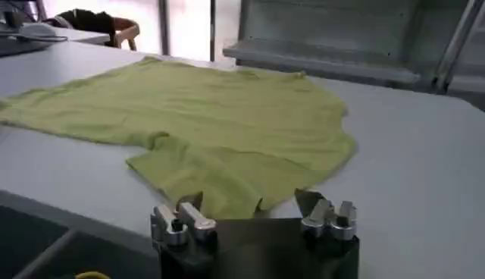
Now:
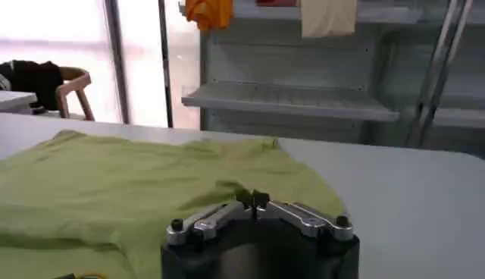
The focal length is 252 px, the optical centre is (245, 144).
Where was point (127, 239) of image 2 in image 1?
[211, 106]
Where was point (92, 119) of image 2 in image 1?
hidden
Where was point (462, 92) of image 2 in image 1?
out of view
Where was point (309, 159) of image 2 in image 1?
[328, 87]
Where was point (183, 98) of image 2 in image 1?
[225, 49]
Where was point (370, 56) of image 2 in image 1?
[404, 21]
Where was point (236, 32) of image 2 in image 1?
out of view
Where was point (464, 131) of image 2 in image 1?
out of view
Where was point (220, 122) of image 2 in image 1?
hidden
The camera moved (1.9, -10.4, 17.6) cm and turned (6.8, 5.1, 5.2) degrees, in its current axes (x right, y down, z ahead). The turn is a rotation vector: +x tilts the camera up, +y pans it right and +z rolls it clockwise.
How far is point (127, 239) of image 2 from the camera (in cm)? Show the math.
In image 1: (211, 106)
Lens distortion: small
Corrected for the turn = (211, 106) rotated by (-6.8, -5.1, -5.2) degrees = (186, 140)
Parallax in y = 140 − 239 = -99 px
Pixels from centre = 140 − 144 = -4 px
Depth = (focal length × move down − pixels from centre × move ahead) / parallax = (252 × (-10.4) − (-4) × 17.6) / (-99) = (-2620.8 − (-70.4)) / (-99) = -2550.4 / (-99) = 25.8 cm
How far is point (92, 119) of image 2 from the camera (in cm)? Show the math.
In image 1: hidden, so can't triangulate
Depth ≈ 160.1 cm
